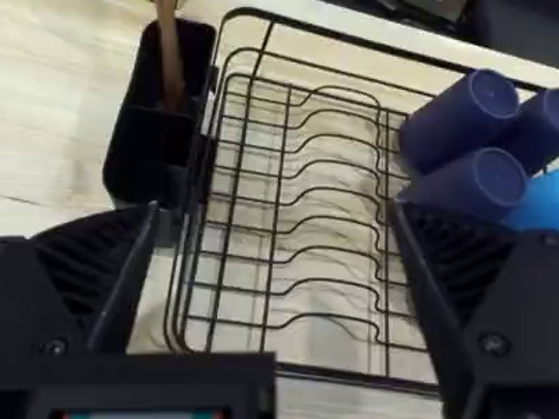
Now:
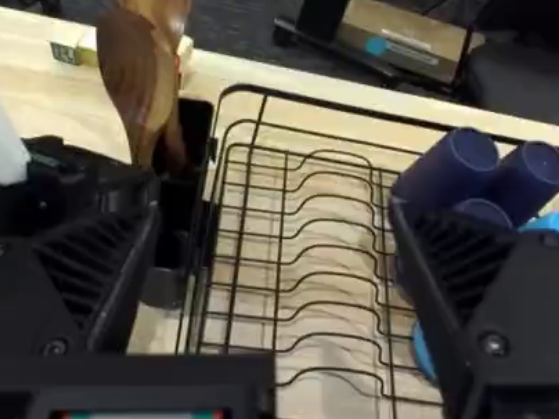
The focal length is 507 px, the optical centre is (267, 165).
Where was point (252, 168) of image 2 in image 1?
[252, 101]
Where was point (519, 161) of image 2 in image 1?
[539, 109]
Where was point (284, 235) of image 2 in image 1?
[283, 175]
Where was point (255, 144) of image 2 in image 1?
[256, 75]
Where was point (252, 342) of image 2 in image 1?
[246, 283]
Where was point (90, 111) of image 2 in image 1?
[78, 27]
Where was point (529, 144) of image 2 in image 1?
[550, 92]
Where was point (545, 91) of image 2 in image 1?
[553, 36]
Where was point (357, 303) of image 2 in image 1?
[356, 249]
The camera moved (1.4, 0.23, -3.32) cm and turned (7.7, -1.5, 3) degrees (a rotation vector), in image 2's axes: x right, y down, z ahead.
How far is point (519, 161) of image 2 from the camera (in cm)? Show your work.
Same point in image 1: (539, 109)
Lens distortion: small
With the camera's turn undone = (539, 109) rotated by (-7.7, 1.5, -3) degrees = (553, 162)
Shift in x = 553 - 519 = 34 px
Pixels from centre = 553 - 267 = 286 px
Depth = (focal length · move right - pixels from centre · move ahead) / shift = (507 · 1.4 - 286 · (-3.32)) / 34 = (709.8 - (-949.52)) / 34 = 1659.32 / 34 = 48.8 cm
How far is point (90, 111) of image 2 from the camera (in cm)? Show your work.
Same point in image 1: (78, 27)
Lens distortion: small
With the camera's turn undone = (78, 27) rotated by (-7.7, 1.5, -3) degrees = (93, 108)
Shift in x = 93 - 90 = 3 px, too small to triangulate
Depth ≈ 55.9 cm
